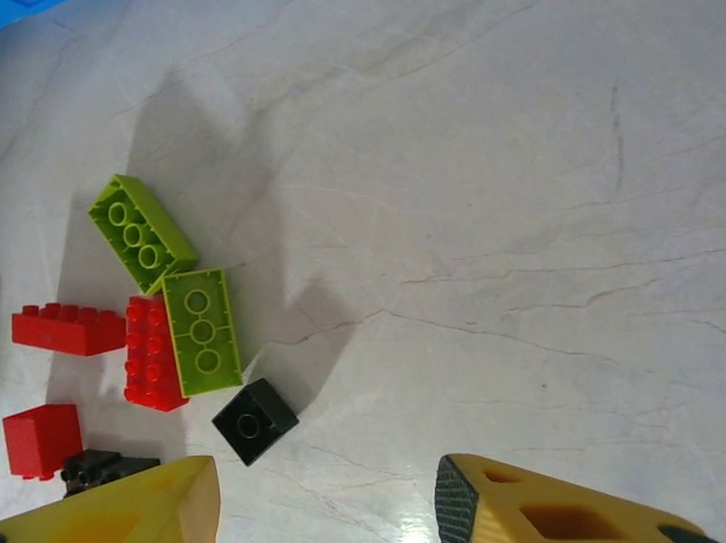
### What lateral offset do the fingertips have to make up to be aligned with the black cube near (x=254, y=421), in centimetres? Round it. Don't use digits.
left four centimetres

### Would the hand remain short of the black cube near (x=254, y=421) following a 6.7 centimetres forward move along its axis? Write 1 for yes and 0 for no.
1

